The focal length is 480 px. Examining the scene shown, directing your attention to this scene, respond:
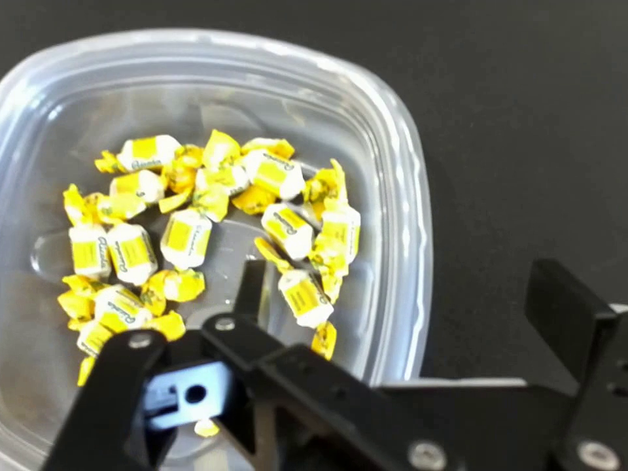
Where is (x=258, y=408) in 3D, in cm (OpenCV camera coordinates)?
(-1.1, 3.5, 9.7)

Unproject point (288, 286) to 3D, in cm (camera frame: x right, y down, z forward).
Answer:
(-1.0, 2.0, 19.1)

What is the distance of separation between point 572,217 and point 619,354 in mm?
104

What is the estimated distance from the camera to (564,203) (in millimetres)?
190

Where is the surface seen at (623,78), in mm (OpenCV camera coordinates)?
(122, -62, 191)

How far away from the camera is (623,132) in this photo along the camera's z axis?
18.9 cm

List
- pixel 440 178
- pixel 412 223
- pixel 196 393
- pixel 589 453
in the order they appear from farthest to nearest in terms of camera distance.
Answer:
pixel 440 178
pixel 412 223
pixel 196 393
pixel 589 453

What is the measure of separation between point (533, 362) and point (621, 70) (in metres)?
0.120

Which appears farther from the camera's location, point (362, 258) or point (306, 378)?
point (362, 258)

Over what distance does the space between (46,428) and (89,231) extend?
8.0 centimetres

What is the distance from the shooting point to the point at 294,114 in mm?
187

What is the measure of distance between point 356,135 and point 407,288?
6.0 cm

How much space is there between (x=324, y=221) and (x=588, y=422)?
0.421 ft

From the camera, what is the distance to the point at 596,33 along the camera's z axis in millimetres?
195

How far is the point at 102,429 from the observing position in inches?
3.23

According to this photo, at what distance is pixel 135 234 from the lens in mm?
205

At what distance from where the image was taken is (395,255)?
0.149 meters

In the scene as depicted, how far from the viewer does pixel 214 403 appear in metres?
0.117

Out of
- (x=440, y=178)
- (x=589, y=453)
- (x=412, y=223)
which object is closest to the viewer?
(x=589, y=453)

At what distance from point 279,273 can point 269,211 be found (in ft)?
0.088

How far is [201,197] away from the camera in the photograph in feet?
0.662

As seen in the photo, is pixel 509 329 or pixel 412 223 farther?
pixel 509 329

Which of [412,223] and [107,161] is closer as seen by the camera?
[412,223]
